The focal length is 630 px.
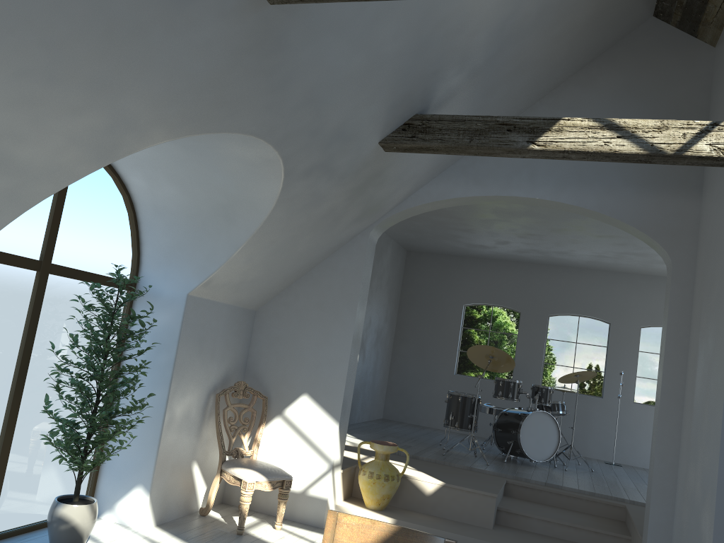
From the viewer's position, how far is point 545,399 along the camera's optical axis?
814 cm

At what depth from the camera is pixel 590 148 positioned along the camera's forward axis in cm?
412

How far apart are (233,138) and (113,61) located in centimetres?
114

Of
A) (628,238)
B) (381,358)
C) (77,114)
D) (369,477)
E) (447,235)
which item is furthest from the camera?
(381,358)

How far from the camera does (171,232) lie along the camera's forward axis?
16.3ft

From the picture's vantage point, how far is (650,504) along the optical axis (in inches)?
188

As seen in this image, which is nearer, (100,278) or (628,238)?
(100,278)

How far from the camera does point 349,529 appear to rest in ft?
7.27

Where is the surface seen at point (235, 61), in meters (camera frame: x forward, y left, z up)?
(3.11, 0.63, 1.04)

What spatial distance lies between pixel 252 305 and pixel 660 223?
11.9 feet

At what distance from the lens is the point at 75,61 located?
2.60 metres

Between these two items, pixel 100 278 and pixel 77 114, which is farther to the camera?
pixel 100 278

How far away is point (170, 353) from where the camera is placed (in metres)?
4.93

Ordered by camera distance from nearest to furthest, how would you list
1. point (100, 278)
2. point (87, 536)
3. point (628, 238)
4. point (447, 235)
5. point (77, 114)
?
point (77, 114) < point (87, 536) < point (100, 278) < point (628, 238) < point (447, 235)

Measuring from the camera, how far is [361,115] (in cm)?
416

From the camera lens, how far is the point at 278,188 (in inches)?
173

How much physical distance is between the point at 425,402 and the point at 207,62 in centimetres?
841

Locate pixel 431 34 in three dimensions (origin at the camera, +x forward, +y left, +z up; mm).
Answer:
(3823, -425, 1446)

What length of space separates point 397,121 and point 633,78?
230cm

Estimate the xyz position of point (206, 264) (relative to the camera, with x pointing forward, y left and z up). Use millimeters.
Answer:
(4929, 1220, 53)

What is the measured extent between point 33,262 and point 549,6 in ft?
12.8

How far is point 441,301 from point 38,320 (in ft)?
24.4

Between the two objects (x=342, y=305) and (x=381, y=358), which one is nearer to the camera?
(x=342, y=305)
